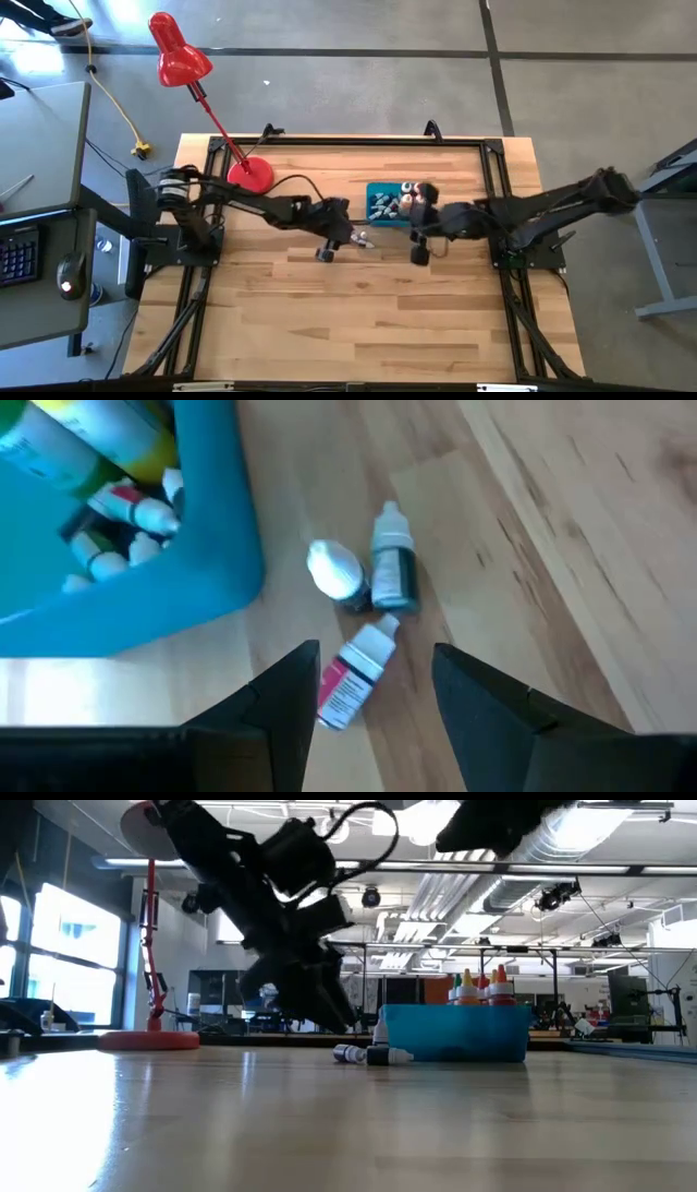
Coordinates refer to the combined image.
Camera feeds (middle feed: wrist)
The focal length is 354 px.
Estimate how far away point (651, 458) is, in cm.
14.0
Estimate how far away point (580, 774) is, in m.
0.05
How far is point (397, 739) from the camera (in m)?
0.13
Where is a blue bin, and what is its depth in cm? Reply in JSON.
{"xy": [207, 563], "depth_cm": 13.7}
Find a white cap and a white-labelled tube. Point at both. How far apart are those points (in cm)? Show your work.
White cap: at (334, 573), depth ~ 12.6 cm
White-labelled tube: at (351, 684), depth ~ 12.9 cm
Offset in the image plane ~ 4.1 cm
Depth offset = 12.9 - 12.6 = 0.3 cm
Distance = sqrt(offset in the image plane**2 + depth offset**2) = sqrt(4.1**2 + 0.3**2) = 4.1 cm
